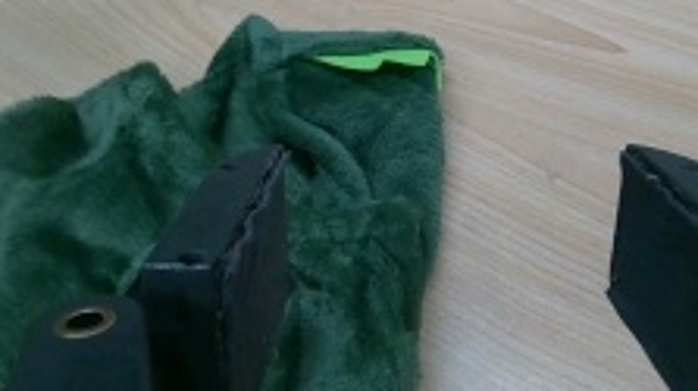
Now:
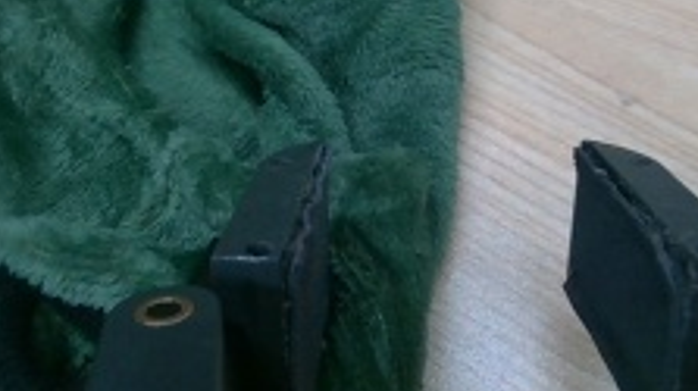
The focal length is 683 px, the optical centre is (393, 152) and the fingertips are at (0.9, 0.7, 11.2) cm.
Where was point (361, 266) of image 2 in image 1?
[382, 266]
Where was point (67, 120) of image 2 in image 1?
[185, 187]
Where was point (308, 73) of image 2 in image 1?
[345, 154]
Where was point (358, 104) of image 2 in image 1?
[377, 176]
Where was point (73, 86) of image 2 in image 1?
[188, 165]
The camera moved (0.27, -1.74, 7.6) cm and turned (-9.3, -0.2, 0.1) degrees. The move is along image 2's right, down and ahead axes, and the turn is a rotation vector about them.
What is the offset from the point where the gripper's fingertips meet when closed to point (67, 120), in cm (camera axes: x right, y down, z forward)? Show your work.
Match in image 1: (185, 187)
Lens distortion: small
With the camera's turn undone = (185, 187) rotated by (9.3, 0.2, -0.1) degrees = (187, 76)
Parallax in x = 187 − 67 = 120 px
Pixels from centre = 187 − 393 = -206 px
Depth = (focal length × move right − pixels from centre × move ahead) ÷ parallax = (683 × 0.27 − (-206) × 7.6) ÷ 120 = (184.41 − (-1565.6)) ÷ 120 = 1750.01 ÷ 120 = 14.6 cm
Right of the camera = (x − centre x) × depth ÷ focal length = (67 − 393) × 14.6 ÷ 683 = -7.0 cm
Down from the camera = (y − centre y) × depth ÷ focal length = (120 − 152) × 14.6 ÷ 683 = -0.7 cm
From the fingertips = (right, down, depth) − fingertips = (-7.0, -0.7, 14.6) − (0.9, 0.7, 11.2) = (-7.9, -1.4, 3.4) cm
Is that point where the fingertips would close? no
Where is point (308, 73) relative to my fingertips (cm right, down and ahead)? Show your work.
Match in image 1: (345, 154)
Lens distortion: small
With the camera's turn undone = (345, 154) rotated by (9.3, 0.2, -0.1) degrees = (347, 42)
Parallax in x = 347 − 308 = 39 px
Pixels from centre = 347 − 393 = -46 px
Depth = (focal length × move right − pixels from centre × move ahead) ÷ parallax = (683 × 0.27 − (-46) × 7.6) ÷ 39 = (184.41 − (-349.6)) ÷ 39 = 534.01 ÷ 39 = 13.7 cm
Right of the camera = (x − centre x) × depth ÷ focal length = (308 − 393) × 13.7 ÷ 683 = -1.7 cm
Down from the camera = (y − centre y) × depth ÷ focal length = (73 − 152) × 13.7 ÷ 683 = -1.6 cm
From the fingertips = (right, down, depth) − fingertips = (-1.7, -1.6, 13.7) − (0.9, 0.7, 11.2) = (-2.6, -2.3, 2.5) cm
Is that point where the fingertips would close? no
